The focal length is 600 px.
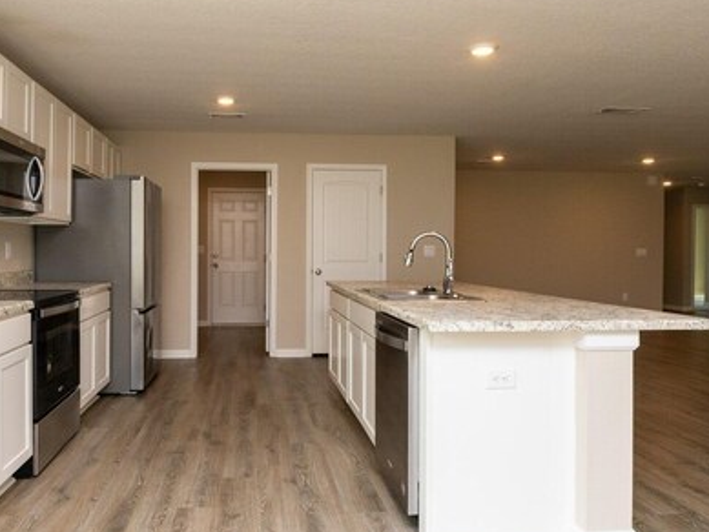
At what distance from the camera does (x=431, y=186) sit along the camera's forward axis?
250 inches

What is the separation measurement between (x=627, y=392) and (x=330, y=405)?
2.33 metres

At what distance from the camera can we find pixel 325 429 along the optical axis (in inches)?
149

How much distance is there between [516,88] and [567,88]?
0.37 metres

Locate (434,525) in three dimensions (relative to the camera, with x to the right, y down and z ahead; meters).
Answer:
(0.30, 1.00, 2.40)

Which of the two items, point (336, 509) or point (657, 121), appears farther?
point (657, 121)

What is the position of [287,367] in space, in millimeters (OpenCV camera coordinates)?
(-653, 952, 5654)

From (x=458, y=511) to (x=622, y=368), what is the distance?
0.83 meters

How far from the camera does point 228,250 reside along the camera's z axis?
8.61 m

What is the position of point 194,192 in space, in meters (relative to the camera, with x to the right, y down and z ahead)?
(-1.62, -0.74, 5.84)

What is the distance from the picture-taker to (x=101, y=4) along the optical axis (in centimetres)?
271

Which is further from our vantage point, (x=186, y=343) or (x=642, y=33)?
(x=186, y=343)

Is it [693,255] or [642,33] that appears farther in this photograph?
[693,255]

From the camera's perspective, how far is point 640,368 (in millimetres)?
5873

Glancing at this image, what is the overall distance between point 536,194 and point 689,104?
423cm

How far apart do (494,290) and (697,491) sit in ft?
4.51

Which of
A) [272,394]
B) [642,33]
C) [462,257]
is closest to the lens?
[642,33]

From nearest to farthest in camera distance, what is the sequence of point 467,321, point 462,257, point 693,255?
point 467,321 → point 462,257 → point 693,255

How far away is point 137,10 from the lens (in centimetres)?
279

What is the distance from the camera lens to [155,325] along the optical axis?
498 centimetres

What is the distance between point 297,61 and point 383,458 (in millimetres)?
2373

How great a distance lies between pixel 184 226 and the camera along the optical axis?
5795mm

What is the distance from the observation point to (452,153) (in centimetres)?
635
